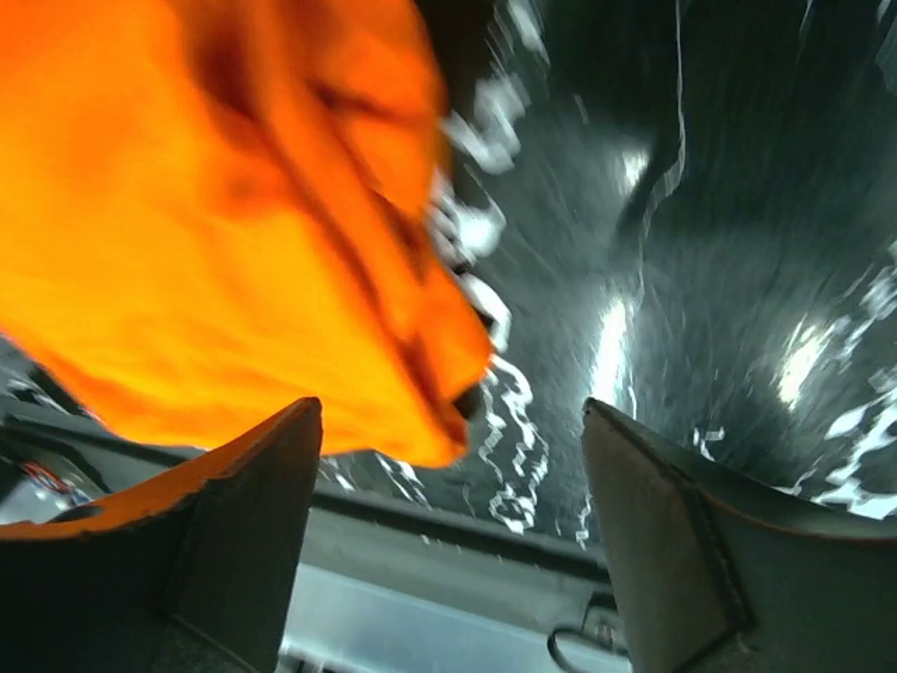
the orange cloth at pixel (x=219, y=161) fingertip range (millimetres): 85
